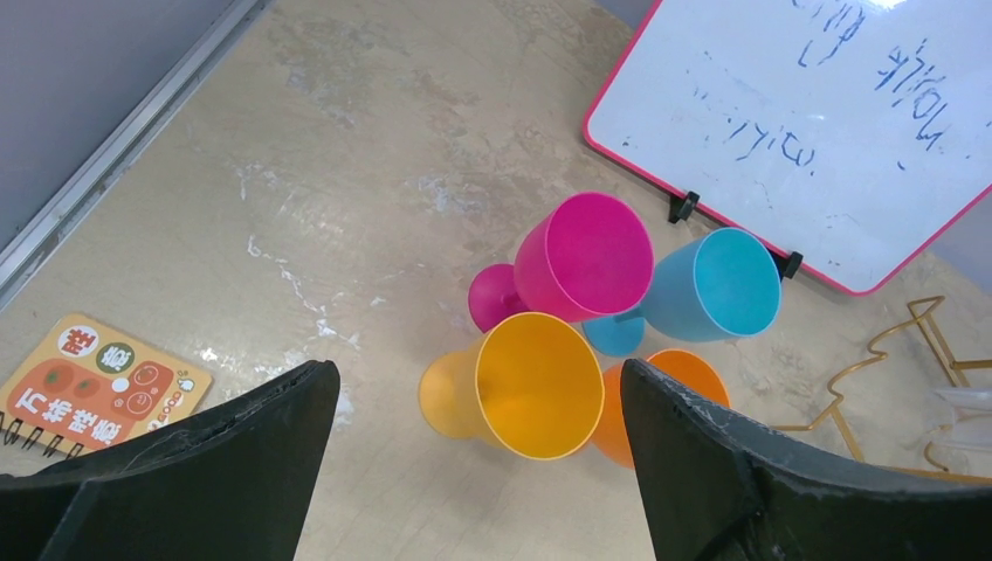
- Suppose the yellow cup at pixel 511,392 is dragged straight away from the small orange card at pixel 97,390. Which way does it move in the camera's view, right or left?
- Right
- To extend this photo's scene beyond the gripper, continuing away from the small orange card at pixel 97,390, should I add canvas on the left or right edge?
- Right
